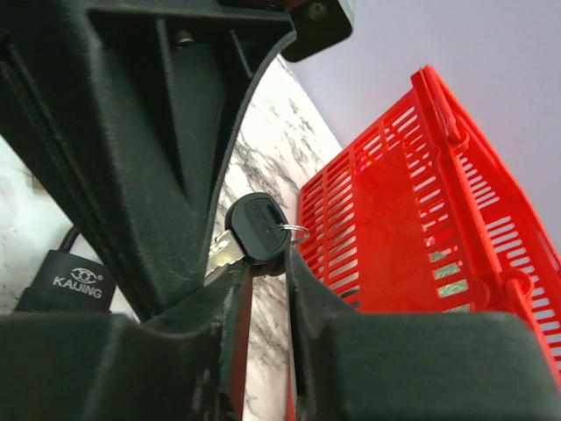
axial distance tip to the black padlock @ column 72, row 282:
0.035 meters
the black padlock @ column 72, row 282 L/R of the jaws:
left
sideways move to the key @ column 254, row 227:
0.004 meters to the left
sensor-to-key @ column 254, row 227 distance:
0.127 meters
